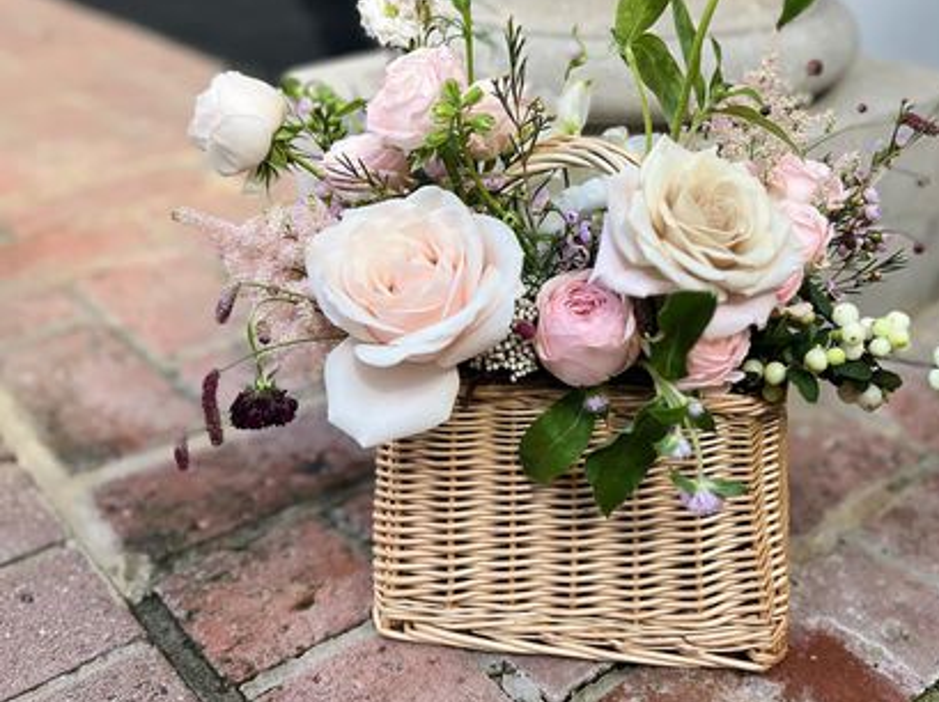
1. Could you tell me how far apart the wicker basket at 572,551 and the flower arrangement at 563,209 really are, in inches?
About 5.6 inches apart.
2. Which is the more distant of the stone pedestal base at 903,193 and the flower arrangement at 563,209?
The stone pedestal base, it's more distant.
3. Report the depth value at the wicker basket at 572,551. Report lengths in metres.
Approximately 0.707 metres.
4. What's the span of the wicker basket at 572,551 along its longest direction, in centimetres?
I'd put the wicker basket at 572,551 at 16.8 centimetres.
